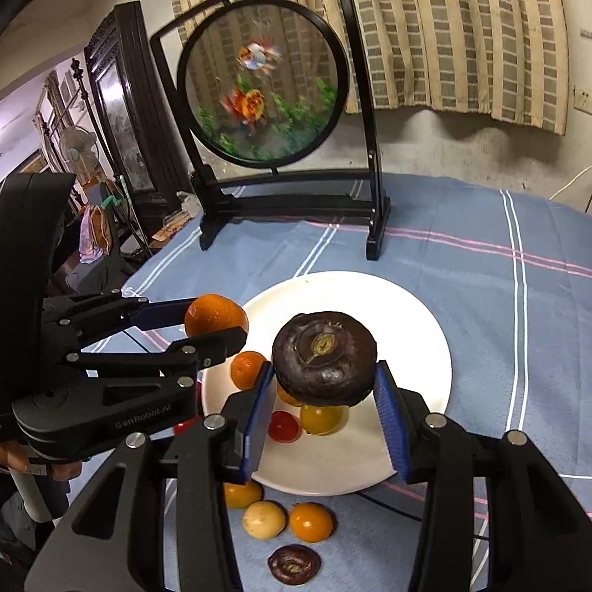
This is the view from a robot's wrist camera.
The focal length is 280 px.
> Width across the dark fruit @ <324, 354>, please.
4.3 centimeters
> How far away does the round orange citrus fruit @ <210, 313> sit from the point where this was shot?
16.2 centimeters
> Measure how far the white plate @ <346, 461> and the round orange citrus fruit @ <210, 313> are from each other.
17.2 centimeters
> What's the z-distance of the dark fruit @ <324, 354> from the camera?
11.0 centimeters
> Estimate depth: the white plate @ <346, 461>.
21.8 centimeters
